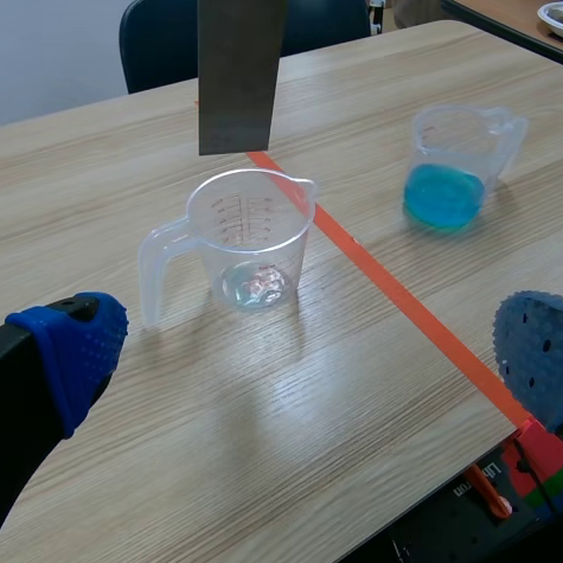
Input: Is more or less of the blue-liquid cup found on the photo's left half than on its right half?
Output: Less
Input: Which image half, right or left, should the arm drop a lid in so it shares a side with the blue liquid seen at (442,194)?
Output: Right
